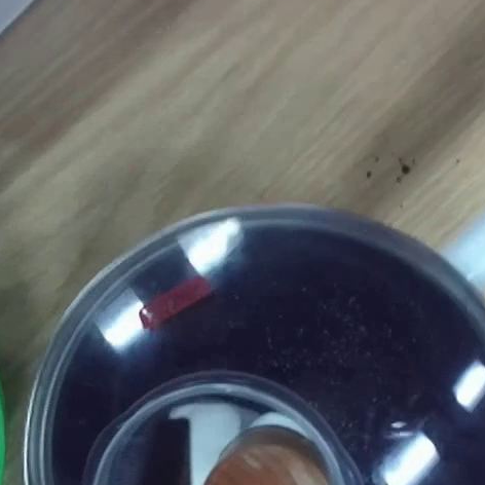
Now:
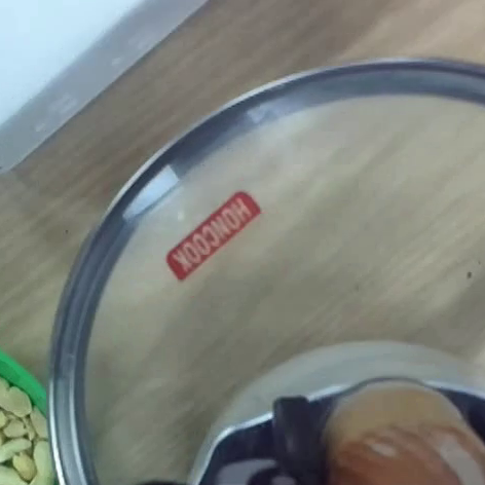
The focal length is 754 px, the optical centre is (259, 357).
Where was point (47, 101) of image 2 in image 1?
out of view
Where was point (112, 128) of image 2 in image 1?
[16, 64]
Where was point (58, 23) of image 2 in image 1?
out of view
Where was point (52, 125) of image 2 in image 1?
out of view
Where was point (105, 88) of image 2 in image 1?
[4, 25]
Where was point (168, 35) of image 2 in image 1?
out of view
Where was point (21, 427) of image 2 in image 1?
out of view
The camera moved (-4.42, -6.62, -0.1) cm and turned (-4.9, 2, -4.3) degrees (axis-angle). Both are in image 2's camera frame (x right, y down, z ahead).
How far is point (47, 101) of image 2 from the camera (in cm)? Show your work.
In image 1: out of view, so can't triangulate
Estimated depth ≈ 26.3 cm
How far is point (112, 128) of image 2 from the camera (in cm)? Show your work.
In image 1: (16, 64)
Lens distortion: small
Without the rotation = (16, 64) rotated by (4.9, -2, 4.3) degrees = (3, -37)
Disparity in y = -37 - 128 = -165 px
Pixels from centre = -37 - 357 = -394 px
Depth = (focal length * move down - pixels from centre * move ahead) / disparity = (754 * (-6.62) - (-394) * (-0.1)) / (-165) = (-4991.48 - 39.4) / (-165) = -5030.88 / (-165) = 30.5 cm
